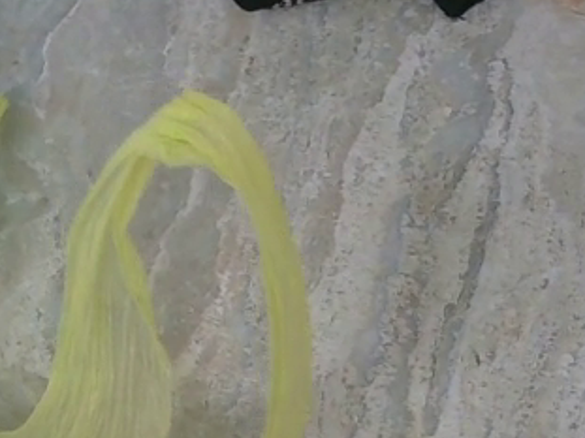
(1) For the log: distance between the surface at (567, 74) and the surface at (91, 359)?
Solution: Close to 201 millimeters.
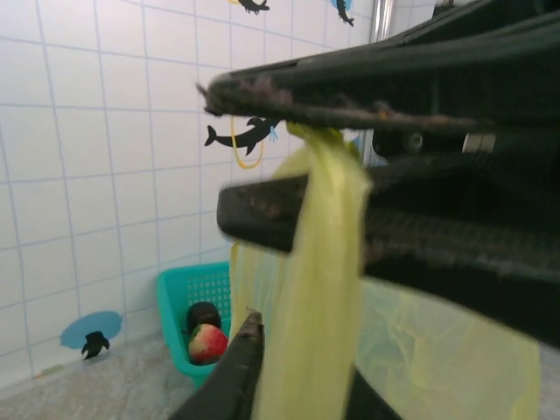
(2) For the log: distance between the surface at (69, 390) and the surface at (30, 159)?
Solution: Close to 313 millimeters.
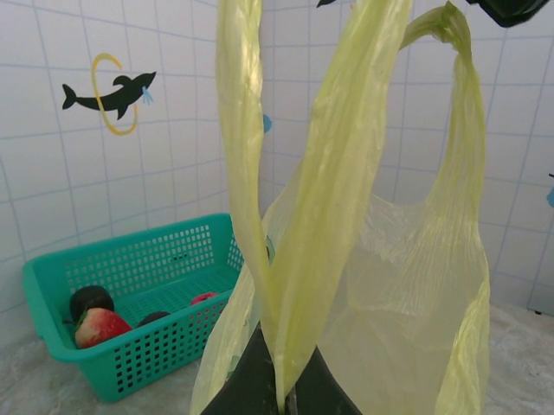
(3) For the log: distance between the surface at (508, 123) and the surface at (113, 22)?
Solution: Close to 678 millimeters.
